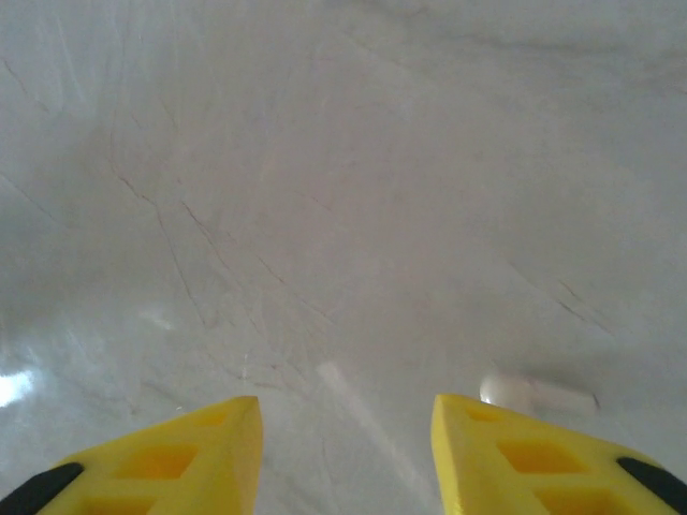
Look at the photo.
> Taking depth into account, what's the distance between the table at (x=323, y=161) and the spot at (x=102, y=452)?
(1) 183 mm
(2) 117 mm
(2)
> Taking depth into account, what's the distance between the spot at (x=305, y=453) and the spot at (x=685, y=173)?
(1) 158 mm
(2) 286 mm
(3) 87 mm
(1)
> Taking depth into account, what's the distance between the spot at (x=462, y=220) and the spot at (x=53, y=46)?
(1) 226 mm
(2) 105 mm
(1)
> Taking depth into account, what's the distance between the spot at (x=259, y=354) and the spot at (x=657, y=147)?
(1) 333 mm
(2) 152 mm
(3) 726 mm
(2)
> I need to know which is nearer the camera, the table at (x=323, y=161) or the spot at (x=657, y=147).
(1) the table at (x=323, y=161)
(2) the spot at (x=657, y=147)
(2)
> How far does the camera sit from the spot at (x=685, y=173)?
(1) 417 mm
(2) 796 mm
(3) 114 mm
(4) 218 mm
(3)
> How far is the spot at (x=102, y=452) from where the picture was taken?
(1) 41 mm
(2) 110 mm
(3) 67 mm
(3)
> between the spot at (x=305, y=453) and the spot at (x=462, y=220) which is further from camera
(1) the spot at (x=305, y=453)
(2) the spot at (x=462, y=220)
(1)
